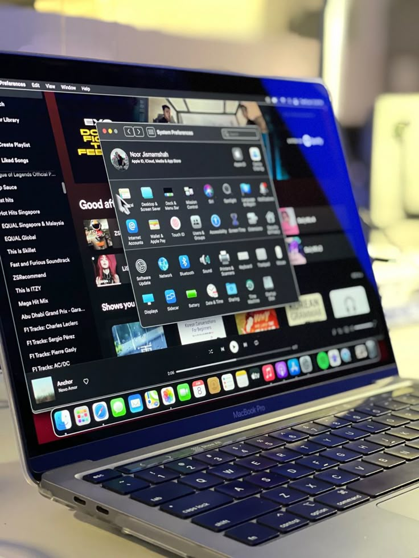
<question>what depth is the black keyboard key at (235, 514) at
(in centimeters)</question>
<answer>about 44.1 cm</answer>
